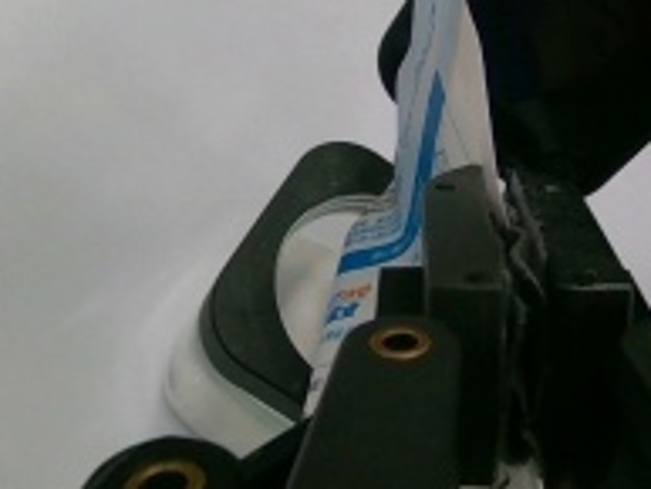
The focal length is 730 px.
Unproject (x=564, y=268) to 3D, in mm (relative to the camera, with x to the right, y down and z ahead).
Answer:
(28, 3, 84)

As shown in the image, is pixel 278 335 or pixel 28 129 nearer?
pixel 278 335

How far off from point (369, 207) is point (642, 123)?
7.6 cm

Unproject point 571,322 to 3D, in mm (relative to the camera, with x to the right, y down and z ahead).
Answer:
(28, 9, 81)

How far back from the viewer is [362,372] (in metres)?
0.073

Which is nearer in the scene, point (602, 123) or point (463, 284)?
point (463, 284)

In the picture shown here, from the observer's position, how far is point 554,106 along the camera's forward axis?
183 mm

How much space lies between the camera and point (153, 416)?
24.0cm

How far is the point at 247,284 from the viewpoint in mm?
179

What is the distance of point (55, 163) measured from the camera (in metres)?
0.264

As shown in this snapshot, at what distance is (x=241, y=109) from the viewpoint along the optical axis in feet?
0.975

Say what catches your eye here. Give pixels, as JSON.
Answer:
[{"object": "sachet", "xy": [433, 52]}]

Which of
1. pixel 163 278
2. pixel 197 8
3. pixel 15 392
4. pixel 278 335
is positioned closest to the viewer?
pixel 278 335

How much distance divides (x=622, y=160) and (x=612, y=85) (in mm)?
22

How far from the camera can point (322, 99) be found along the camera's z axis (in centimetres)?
31.3

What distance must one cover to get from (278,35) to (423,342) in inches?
10.36

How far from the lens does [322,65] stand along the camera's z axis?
1.052 feet

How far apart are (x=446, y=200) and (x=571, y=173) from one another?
94 millimetres
